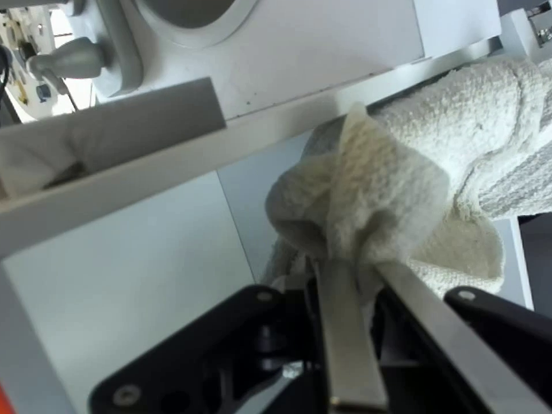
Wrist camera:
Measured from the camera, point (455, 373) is 8.5 cm away.
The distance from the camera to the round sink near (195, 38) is 24.6 cm.
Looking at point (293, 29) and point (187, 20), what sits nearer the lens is point (293, 29).
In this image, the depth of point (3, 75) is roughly 167.4 cm.
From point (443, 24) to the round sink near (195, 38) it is 13.9 cm.
